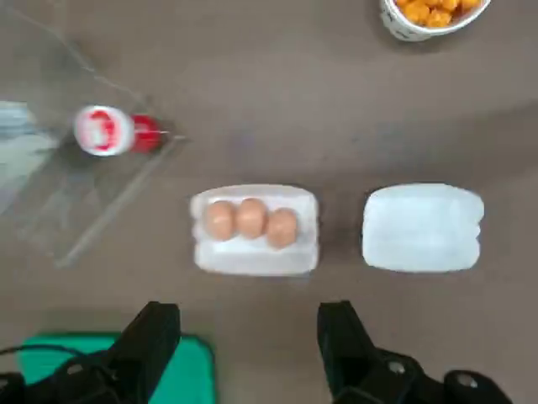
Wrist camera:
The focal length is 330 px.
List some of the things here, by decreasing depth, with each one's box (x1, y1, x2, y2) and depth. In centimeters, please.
- green plastic tray: [18, 334, 216, 404]; 53.4 cm
- clear plastic bag: [0, 2, 173, 266]; 51.1 cm
- white egg carton: [190, 184, 319, 276]; 48.2 cm
- brown egg: [204, 200, 235, 241]; 45.4 cm
- brown egg: [236, 198, 267, 239]; 44.9 cm
- brown egg: [266, 208, 298, 249]; 44.1 cm
- white carton lid: [362, 183, 484, 273]; 43.3 cm
- white patterned bowl: [380, 0, 491, 42]; 37.3 cm
- orange snack ball: [426, 9, 451, 28]; 36.9 cm

